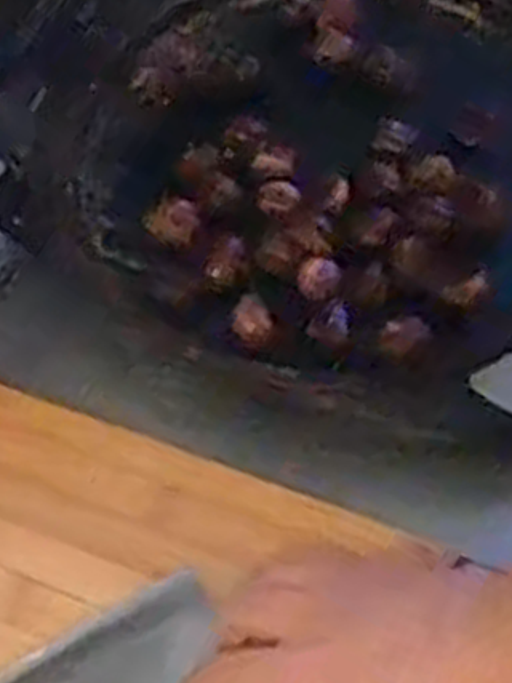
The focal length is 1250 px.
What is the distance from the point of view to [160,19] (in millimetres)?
728

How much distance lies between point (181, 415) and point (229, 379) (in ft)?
0.12

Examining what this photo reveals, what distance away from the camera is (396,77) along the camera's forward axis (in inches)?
27.18

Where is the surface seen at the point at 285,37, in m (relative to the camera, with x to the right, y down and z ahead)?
(0.017, -0.177, 0.714)

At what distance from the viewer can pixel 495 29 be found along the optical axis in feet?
2.32

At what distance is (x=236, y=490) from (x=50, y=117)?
236mm

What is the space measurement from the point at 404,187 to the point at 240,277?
0.333 ft

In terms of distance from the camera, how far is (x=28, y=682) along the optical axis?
56.1 cm

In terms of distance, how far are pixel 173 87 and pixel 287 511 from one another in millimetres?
258

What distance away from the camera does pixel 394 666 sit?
1.459 ft

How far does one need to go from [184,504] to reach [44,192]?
18.6cm

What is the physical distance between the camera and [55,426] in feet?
2.08

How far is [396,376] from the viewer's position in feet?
1.96

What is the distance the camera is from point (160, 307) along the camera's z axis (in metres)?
0.62

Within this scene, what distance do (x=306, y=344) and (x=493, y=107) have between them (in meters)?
0.18

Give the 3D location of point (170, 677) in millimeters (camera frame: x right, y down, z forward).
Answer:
(-37, 146, 556)

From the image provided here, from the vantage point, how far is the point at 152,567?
0.59m

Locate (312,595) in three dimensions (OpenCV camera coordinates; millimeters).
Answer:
(22, 96, 477)
